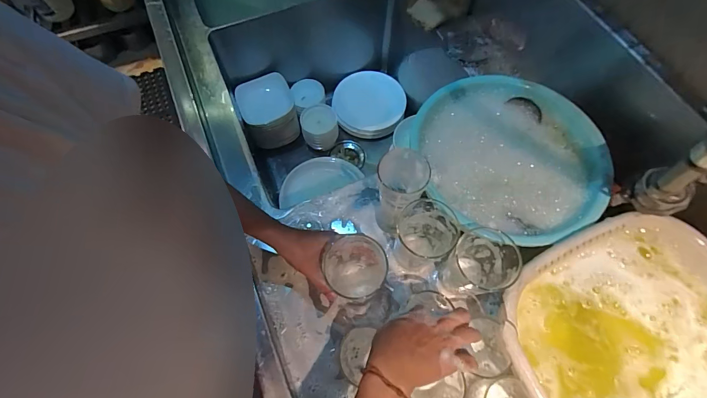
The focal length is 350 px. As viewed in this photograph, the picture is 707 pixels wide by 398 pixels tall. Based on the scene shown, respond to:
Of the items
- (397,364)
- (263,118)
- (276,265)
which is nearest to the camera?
(397,364)

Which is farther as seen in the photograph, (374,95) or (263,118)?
(374,95)

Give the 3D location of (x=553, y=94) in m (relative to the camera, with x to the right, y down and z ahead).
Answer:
(0.357, -0.186, 0.628)

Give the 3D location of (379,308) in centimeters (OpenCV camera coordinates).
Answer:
(4.2, 18.2, 58.2)

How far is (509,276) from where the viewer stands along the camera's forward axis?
480 mm

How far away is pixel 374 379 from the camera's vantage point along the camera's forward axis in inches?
13.95

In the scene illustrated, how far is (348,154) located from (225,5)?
632 mm

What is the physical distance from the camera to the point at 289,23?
1114mm

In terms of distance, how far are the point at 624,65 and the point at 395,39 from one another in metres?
0.696

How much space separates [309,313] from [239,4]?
1.014 metres

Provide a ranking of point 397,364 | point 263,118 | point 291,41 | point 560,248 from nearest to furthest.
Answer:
point 397,364
point 560,248
point 263,118
point 291,41

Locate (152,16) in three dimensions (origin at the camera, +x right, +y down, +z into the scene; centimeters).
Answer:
(-45.7, -41.6, 80.2)

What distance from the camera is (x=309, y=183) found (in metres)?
1.056

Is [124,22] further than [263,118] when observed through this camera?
Yes

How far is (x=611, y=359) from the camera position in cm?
47.0

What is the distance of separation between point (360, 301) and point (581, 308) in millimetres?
324

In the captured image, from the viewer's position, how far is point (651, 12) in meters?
0.533

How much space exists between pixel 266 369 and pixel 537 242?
43.1 centimetres

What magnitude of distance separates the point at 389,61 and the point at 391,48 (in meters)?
0.056

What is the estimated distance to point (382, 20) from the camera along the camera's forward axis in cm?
109.9

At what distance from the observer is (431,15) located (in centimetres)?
87.7

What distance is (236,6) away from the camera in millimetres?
1131

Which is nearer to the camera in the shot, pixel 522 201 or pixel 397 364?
pixel 397 364
